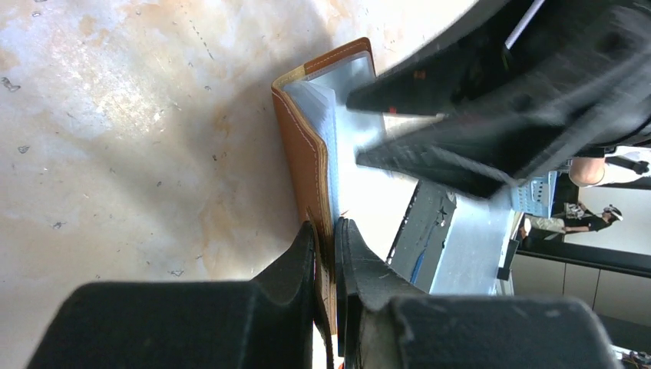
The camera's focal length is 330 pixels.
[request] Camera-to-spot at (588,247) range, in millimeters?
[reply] 3938
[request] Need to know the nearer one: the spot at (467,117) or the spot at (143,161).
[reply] spot at (143,161)
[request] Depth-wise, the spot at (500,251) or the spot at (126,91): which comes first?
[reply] spot at (126,91)
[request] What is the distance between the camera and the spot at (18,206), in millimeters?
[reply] 102
